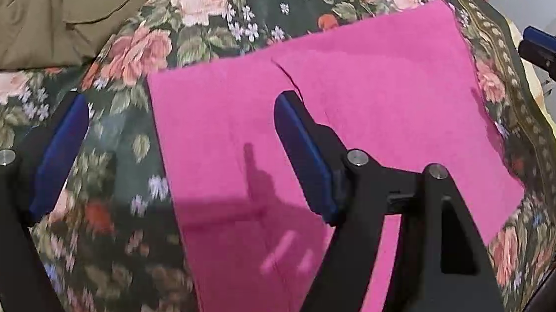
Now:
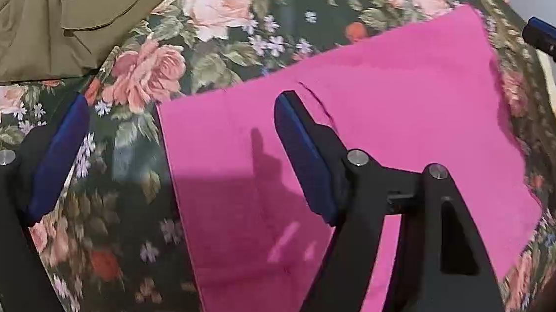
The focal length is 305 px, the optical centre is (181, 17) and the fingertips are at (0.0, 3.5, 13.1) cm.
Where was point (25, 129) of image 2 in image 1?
[28, 111]
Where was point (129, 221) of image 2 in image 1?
[121, 178]
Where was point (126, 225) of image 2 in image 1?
[119, 181]
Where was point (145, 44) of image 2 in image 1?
[138, 30]
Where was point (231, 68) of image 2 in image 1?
[211, 49]
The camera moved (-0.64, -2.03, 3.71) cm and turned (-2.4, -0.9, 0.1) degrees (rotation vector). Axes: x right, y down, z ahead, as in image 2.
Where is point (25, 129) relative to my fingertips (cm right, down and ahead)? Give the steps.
Match in image 1: (28, 111)
Lens distortion: too large to triangulate
Depth by eye ≈ 24.7 cm
Right of the camera ≈ -14.8 cm
Down from the camera ≈ 10.6 cm
Offset = (right, down, depth) − fingertips = (-14.8, 10.6, 24.7) − (0.0, 3.5, 13.1) = (-14.8, 7.1, 11.6) cm
Between the fingers? no
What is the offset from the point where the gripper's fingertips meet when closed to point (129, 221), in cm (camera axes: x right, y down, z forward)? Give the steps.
Match in image 1: (121, 178)
Lens distortion: too large to triangulate
Depth by eye ≈ 14.7 cm
Right of the camera ≈ -3.0 cm
Down from the camera ≈ 11.9 cm
Offset = (right, down, depth) − fingertips = (-3.0, 11.9, 14.7) − (0.0, 3.5, 13.1) = (-3.0, 8.4, 1.6) cm
Between the fingers? no
